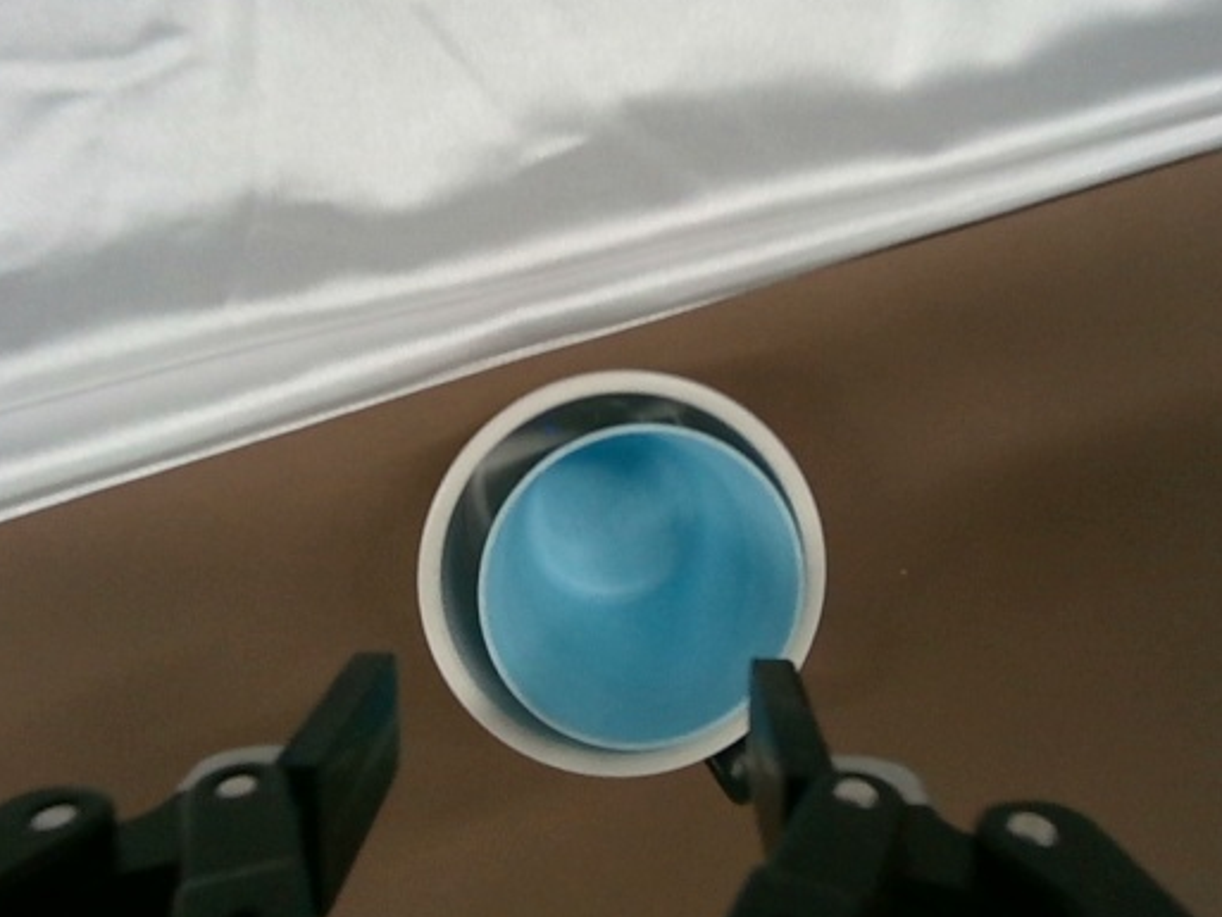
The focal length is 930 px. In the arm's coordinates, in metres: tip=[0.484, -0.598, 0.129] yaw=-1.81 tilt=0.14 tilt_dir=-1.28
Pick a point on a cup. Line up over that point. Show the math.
Cup: at (634, 584)
Spot straight below the gripper: (554, 600)
Gap right in the picture: about 0.024 m
Gap up in the picture: about 0.000 m
Picture right, in the arm's axes = (cos(yaw), sin(yaw)) = (cos(-1.81), sin(-1.81)) = (-0.237, -0.972)
Picture up, in the arm's axes = (-sin(yaw), cos(yaw)) = (0.972, -0.237)
Move = gap right * picture right + gap up * picture up = 0.024 * (-0.237, -0.972) + 0.000 * (0.972, -0.237) = (-0.006, -0.023) m
Target = tip + move = (0.484, -0.598) + (-0.006, -0.023) = (0.478, -0.621) m
Distance to move = sqrt((-0.006)^2 + (-0.023)^2) = 0.024 m
Lined up to begin with (within 0.02 m)? 0.024 >= 0.02, so no
